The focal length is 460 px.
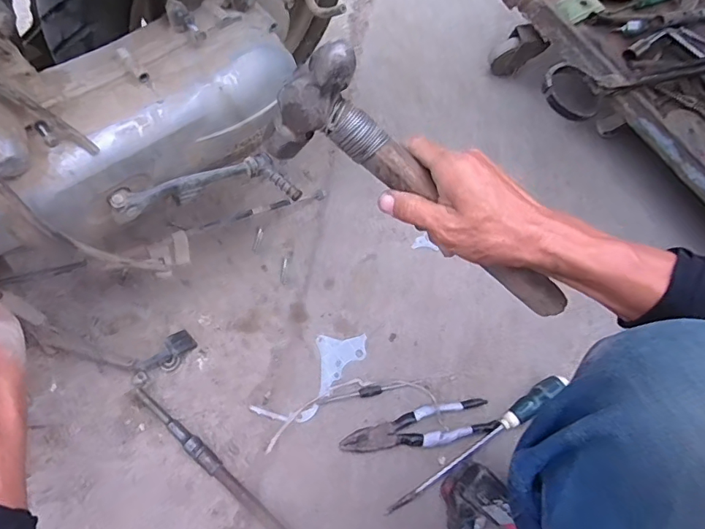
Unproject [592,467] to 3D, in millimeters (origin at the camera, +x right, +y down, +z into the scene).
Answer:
(128, 110, 264)

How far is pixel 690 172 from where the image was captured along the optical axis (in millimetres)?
670

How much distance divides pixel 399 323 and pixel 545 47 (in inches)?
19.02

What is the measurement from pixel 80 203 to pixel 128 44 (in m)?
0.15

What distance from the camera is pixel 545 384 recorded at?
2.098ft

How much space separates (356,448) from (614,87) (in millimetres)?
588

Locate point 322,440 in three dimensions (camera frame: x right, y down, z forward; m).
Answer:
(-0.041, 0.227, 0.599)

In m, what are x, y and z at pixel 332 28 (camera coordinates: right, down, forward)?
(-0.037, -0.416, 0.812)

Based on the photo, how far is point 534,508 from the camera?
322 mm

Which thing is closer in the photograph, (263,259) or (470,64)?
(263,259)

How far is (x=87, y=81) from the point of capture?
1.228 ft

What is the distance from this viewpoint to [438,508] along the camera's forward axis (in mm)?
593

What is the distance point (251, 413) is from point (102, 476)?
19.9 centimetres

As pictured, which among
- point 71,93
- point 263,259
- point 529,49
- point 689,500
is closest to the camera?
point 689,500

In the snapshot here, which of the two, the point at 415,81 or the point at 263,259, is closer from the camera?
the point at 263,259

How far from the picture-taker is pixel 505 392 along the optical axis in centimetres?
65.3

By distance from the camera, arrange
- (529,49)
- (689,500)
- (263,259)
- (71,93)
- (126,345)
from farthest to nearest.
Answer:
(529,49) > (263,259) > (126,345) > (71,93) > (689,500)

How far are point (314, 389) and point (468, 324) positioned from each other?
23.7cm

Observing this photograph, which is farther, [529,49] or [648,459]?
[529,49]

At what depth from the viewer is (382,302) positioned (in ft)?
2.19

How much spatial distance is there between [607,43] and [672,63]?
0.337 ft

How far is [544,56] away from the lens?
756 mm

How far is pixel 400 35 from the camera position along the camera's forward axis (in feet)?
2.68
